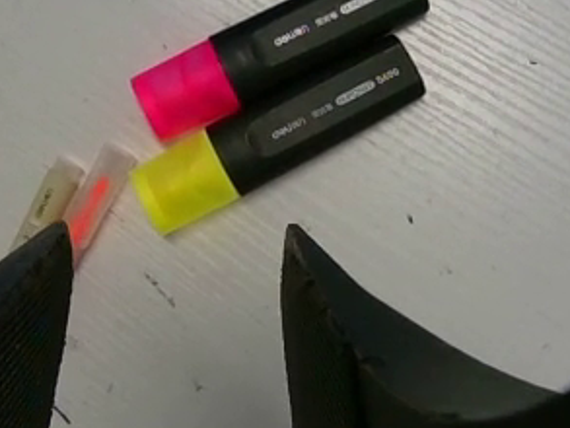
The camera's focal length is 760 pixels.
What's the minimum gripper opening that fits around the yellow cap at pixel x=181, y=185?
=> Roughly 3.0 cm.
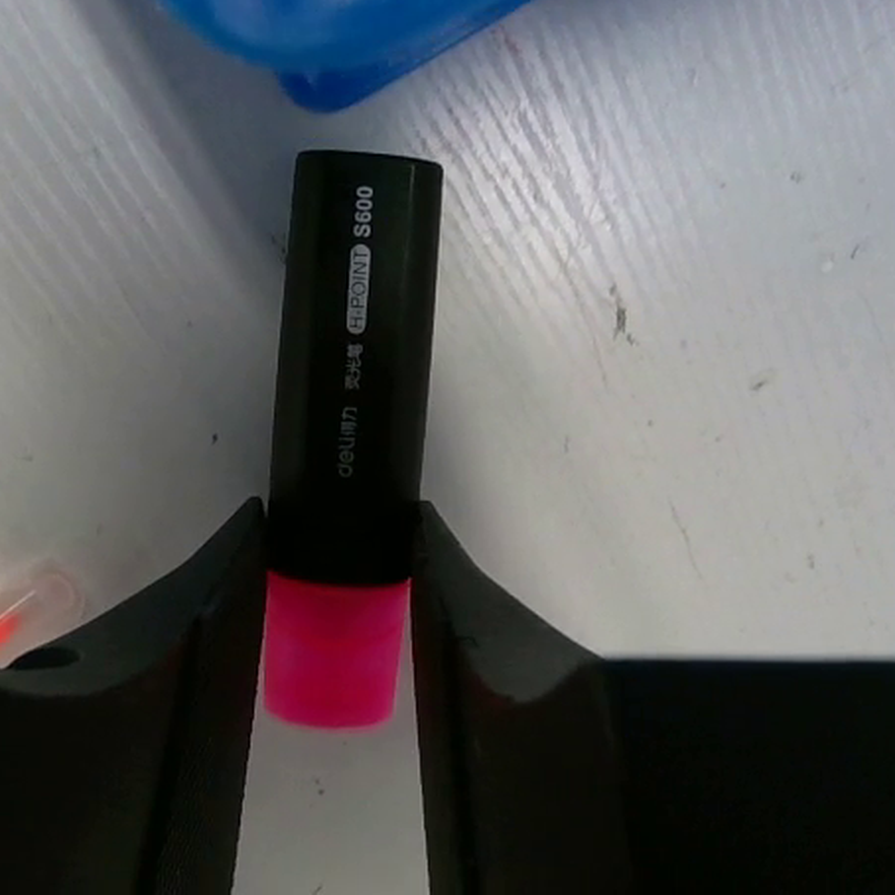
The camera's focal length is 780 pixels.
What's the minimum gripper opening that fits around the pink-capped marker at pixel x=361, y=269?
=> Roughly 2.5 cm.
